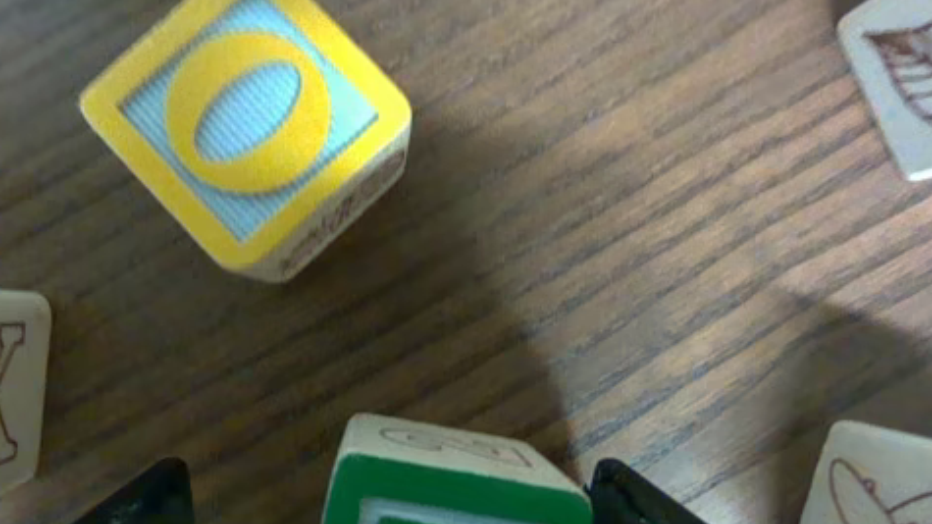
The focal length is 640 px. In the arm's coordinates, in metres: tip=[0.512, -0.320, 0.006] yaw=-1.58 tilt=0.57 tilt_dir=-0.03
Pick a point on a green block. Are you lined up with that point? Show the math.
Green block: pixel (460, 517)
Going straight down, the gripper lands at: (377, 497)
Gap right in the image ≈ 0.009 m
Gap up in the image ≈ 0.003 m
Image right, in the arm's axes = (cos(yaw), sin(yaw)) = (cos(-1.58), sin(-1.58)) = (-0.009, -1.000)
Image up, in the arm's axes = (-sin(yaw), cos(yaw)) = (1.000, -0.009)
Move = gap right * image right + gap up * image up = 0.009 * (-0.009, -1.000) + 0.003 * (1.000, -0.009) = (0.003, -0.009) m
New position = tip + move = (0.512, -0.320) + (0.003, -0.009) = (0.515, -0.329) m
Length of the move = sqrt(0.003^2 + (-0.009)^2) = 0.009 m
Lined up (within 0.02 m)? 0.009 < 0.02, so yes
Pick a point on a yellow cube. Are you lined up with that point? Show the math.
Yellow cube: pixel (246, 110)
Going straight down, the gripper lands at: (377, 497)
Gap right in the image ≈ -0.017 m
Gap up in the image ≈ 0.050 m
Image right, in the arm's axes = (cos(yaw), sin(yaw)) = (cos(-1.58), sin(-1.58)) = (-0.009, -1.000)
Image up, in the arm's axes = (-sin(yaw), cos(yaw)) = (1.000, -0.009)
Move = gap right * image right + gap up * image up = -0.017 * (-0.009, -1.000) + 0.050 * (1.000, -0.009) = (0.050, 0.017) m
New position = tip + move = (0.512, -0.320) + (0.050, 0.017) = (0.562, -0.303) m
Length of the move = sqrt(0.050^2 + 0.017^2) = 0.053 m
Lined up (within 0.02 m)? 0.053 >= 0.02, so no
